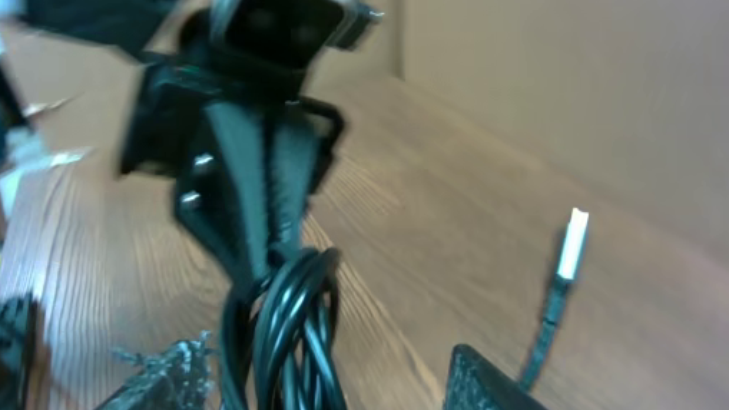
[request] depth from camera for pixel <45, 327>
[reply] ~51.4 cm
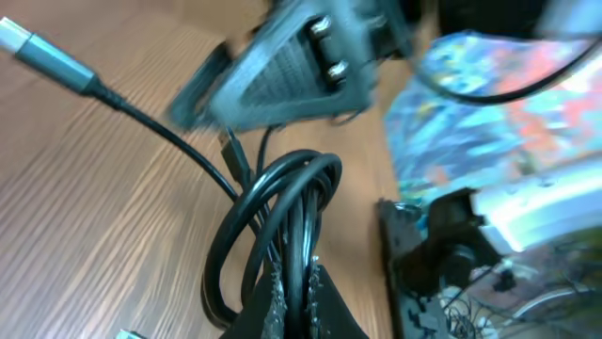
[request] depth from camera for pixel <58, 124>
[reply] ~40.7 cm
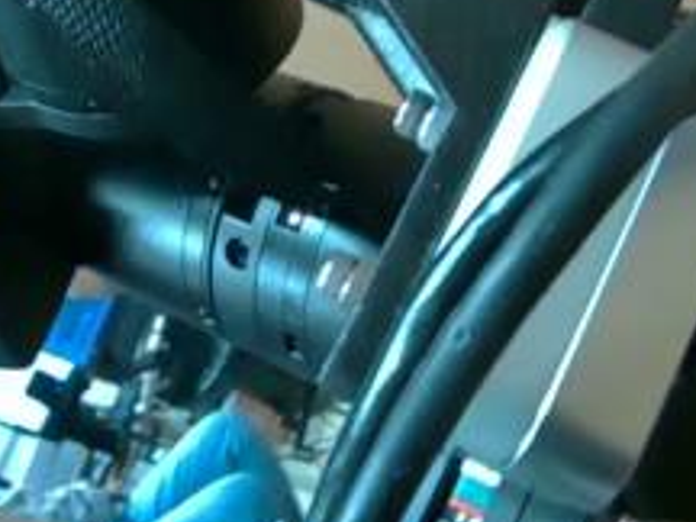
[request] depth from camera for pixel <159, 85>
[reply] ~16.7 cm
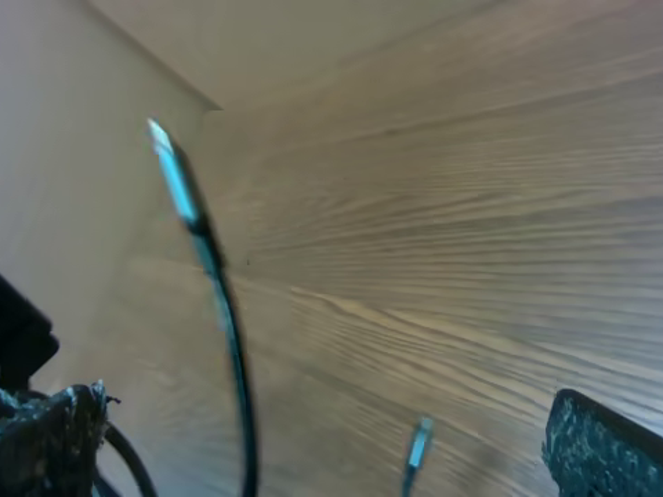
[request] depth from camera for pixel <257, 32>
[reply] ~74.3 cm
